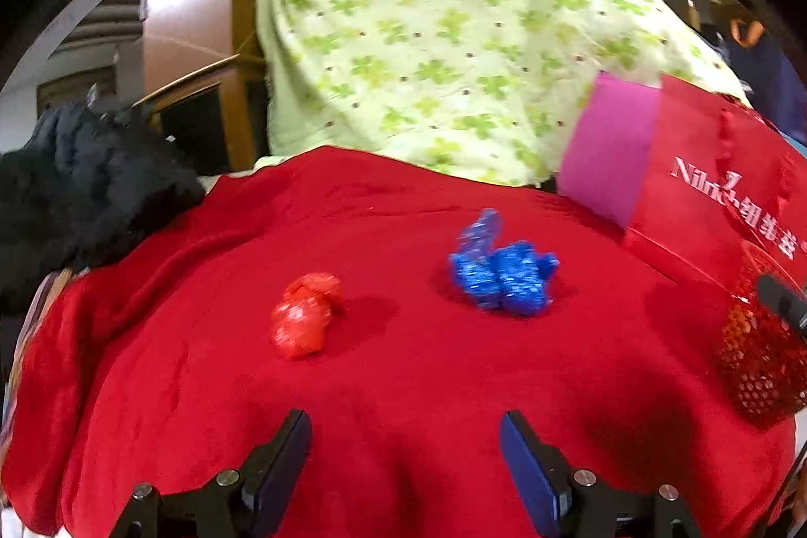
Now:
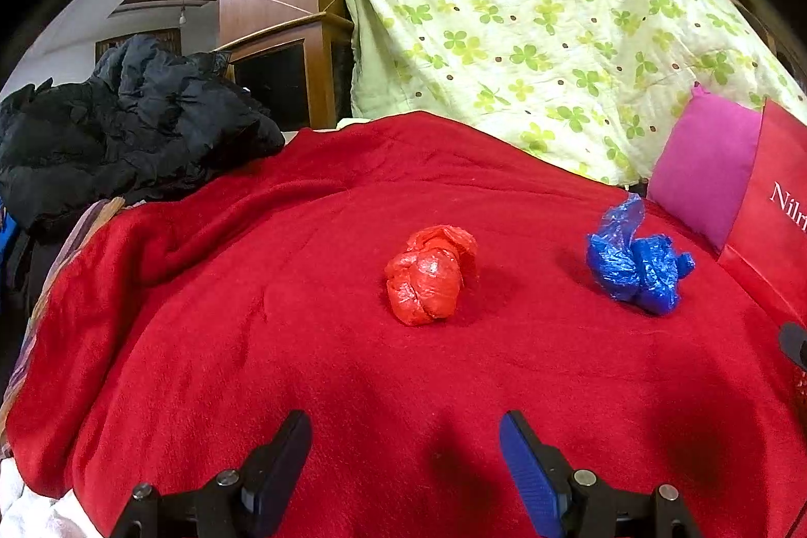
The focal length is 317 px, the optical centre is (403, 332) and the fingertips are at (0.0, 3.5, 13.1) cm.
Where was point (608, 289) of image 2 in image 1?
[475, 300]
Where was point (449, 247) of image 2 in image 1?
[312, 294]
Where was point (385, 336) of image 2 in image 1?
[274, 372]
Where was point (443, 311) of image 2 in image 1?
[312, 347]
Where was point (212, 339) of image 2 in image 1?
[152, 389]
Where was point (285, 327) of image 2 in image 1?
[202, 374]
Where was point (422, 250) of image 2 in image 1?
[293, 298]
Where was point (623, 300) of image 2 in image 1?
[491, 307]
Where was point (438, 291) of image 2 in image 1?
[305, 332]
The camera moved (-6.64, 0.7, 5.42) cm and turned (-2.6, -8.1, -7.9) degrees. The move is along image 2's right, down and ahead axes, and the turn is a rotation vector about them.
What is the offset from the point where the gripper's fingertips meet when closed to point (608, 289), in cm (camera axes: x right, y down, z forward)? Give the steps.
Same point in image 1: (475, 300)
Lens distortion: too large to triangulate
Depth by eye ≈ 24.1 cm
Right of the camera ≈ 18.6 cm
Down from the camera ≈ -3.9 cm
Offset = (right, down, depth) - fingertips = (18.6, -3.9, 24.1) - (0.0, 3.5, 13.1) = (18.6, -7.4, 11.0) cm
Between the fingers? no
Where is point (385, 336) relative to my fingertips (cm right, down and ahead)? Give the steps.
Same point in image 1: (274, 372)
Lens distortion: too large to triangulate
Depth by eye ≈ 22.1 cm
Right of the camera = (x - centre x) · depth / focal length = (385 - 403) · 22.1 / 317 = -1.3 cm
Down from the camera = (y - centre y) · depth / focal length = (336 - 332) · 22.1 / 317 = 0.3 cm
Offset = (right, down, depth) - fingertips = (-1.3, 0.3, 22.1) - (0.0, 3.5, 13.1) = (-1.3, -3.2, 9.0) cm
Between the fingers? no
